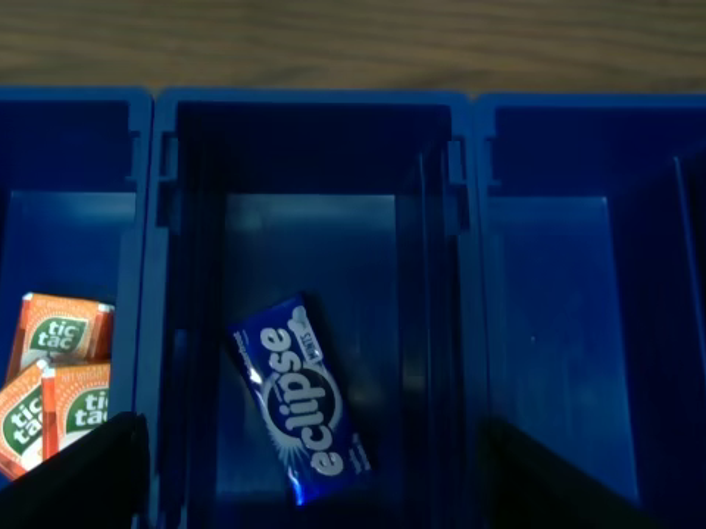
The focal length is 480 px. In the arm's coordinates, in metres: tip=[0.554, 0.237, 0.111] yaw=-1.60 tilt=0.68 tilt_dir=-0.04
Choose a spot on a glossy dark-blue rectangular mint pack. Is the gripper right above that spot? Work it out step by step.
Glossy dark-blue rectangular mint pack: at (275, 343)
Where the gripper would land: (315, 389)
Offset right in the image ≈ -0.017 m
Offset up in the image ≈ 0.018 m
Image right, in the arm's axes = (cos(yaw), sin(yaw)) = (cos(-1.60), sin(-1.60)) = (-0.029, -1.000)
Image up, in the arm's axes = (-sin(yaw), cos(yaw)) = (1.000, -0.029)
Move = offset right × image right + offset up × image up = -0.017 × (-0.029, -1.000) + 0.018 × (1.000, -0.029) = (0.018, 0.016) m
Goal = tip + move = (0.554, 0.237) + (0.018, 0.016) = (0.572, 0.253) m
Distance to move = √(0.018² + 0.016²) = 0.024 m
Lined up (within 0.02 m)? 0.024 ≥ 0.02, so no
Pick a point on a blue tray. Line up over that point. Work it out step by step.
Blue tray: at (0, 181)
Where the gripper would land: (315, 389)
Offset right in the image ≈ -0.138 m
Offset up in the image ≈ 0.083 m
Image right, in the arm's axes = (cos(yaw), sin(yaw)) = (cos(-1.60), sin(-1.60)) = (-0.029, -1.000)
Image up, in the arm's axes = (-sin(yaw), cos(yaw)) = (1.000, -0.029)
Move = offset right × image right + offset up × image up = -0.138 × (-0.029, -1.000) + 0.083 × (1.000, -0.029) = (0.087, 0.136) m
Goal = tip + move = (0.554, 0.237) + (0.087, 0.136) = (0.641, 0.373) m
Distance to move = √(0.087² + 0.136²) = 0.161 m
Already lined up (within 0.02 m)? 0.161 ≥ 0.02, so no
